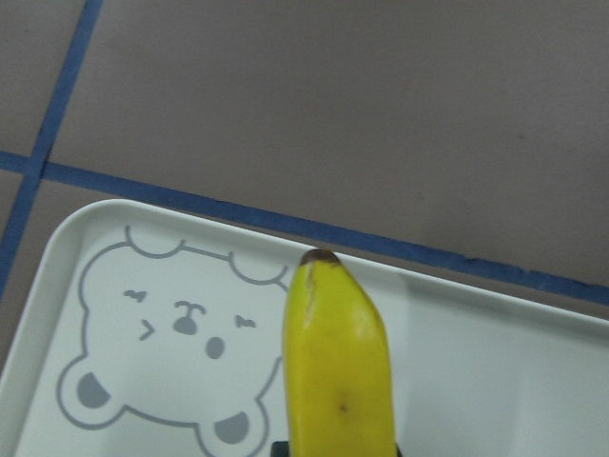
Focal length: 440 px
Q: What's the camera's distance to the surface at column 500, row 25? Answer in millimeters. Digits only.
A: 268
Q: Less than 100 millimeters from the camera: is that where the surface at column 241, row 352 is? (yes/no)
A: no
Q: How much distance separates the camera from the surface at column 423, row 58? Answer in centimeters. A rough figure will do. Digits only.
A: 26
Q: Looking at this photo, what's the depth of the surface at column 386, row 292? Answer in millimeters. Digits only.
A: 228
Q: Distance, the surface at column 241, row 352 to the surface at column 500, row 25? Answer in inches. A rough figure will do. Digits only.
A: 10
